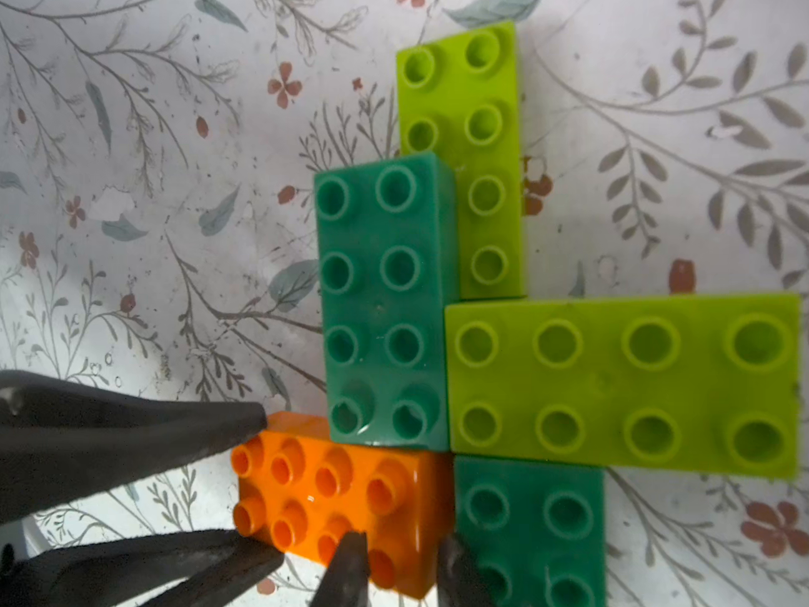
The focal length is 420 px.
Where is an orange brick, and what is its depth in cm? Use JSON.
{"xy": [319, 489], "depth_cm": 10.8}
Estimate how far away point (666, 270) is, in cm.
11.0
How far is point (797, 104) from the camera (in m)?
0.10
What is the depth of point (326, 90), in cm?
14.6
